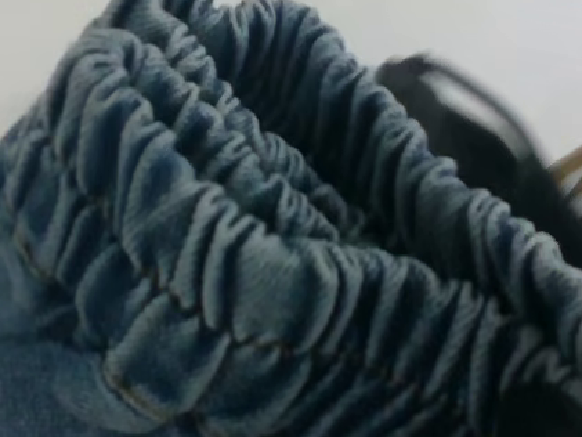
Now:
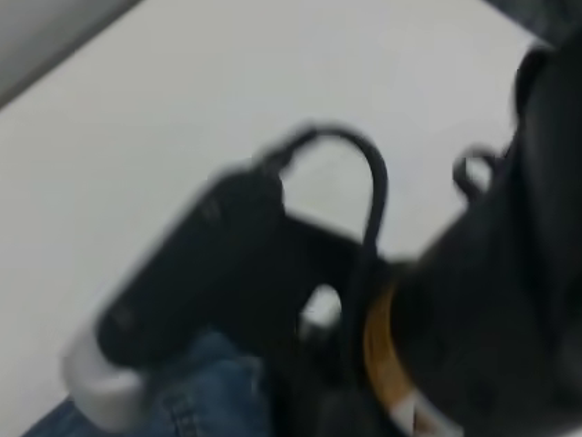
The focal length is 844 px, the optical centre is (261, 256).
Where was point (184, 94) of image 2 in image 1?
out of view
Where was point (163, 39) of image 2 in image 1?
out of view
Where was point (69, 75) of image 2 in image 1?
out of view
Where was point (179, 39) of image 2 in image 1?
out of view
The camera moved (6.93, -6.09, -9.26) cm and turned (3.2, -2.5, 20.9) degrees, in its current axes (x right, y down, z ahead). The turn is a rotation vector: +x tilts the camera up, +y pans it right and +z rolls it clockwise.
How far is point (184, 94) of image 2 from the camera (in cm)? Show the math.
In image 1: out of view, so can't triangulate
Depth by eye ≈ 61.8 cm
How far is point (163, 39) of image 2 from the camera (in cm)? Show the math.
In image 1: out of view, so can't triangulate
Depth by eye ≈ 64.4 cm
